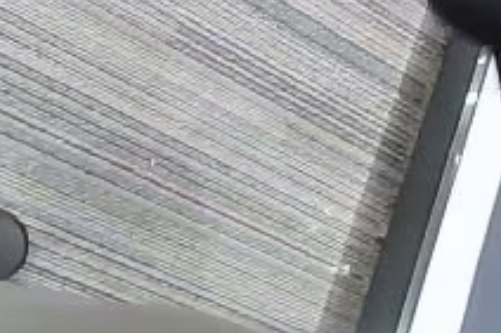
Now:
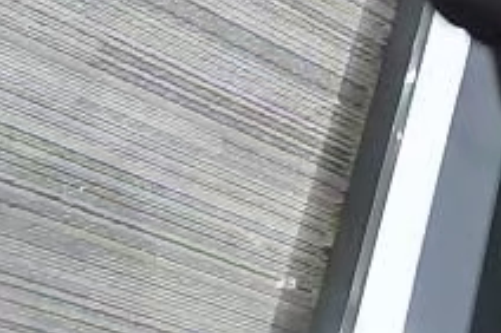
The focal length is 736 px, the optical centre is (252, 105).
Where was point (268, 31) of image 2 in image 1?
[334, 24]
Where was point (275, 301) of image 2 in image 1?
[328, 285]
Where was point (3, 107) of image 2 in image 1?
[85, 78]
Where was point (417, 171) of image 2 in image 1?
[481, 164]
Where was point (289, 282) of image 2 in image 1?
[342, 268]
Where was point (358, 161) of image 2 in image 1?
[413, 157]
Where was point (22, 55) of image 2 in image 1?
[105, 30]
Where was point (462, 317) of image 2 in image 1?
out of view
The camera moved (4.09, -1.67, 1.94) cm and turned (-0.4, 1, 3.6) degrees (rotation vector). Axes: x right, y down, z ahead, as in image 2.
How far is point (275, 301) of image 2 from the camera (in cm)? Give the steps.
Match in image 1: (328, 285)
Lens distortion: small
With the camera's turn undone = (328, 285) rotated by (0.4, -1, -3.6) degrees = (326, 275)
Shift in x = 326 - 275 = 51 px
Pixels from centre = 326 - 252 = 74 px
Depth = (focal length * move right - pixels from centre * move ahead) / shift = (736 * 4.09 - 74 * 1.94) / 51 = (3010.24 - 143.56) / 51 = 2866.68 / 51 = 56.2 cm
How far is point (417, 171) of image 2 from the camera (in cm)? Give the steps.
Match in image 1: (481, 164)
Lens distortion: small
With the camera's turn undone = (481, 164) rotated by (0.4, -1, -3.6) degrees = (470, 145)
Shift in x = 470 - 417 = 53 px
Pixels from centre = 470 - 252 = 218 px
Depth = (focal length * move right - pixels from centre * move ahead) / shift = (736 * 4.09 - 218 * 1.94) / 53 = (3010.24 - 422.92) / 53 = 2587.32 / 53 = 48.8 cm
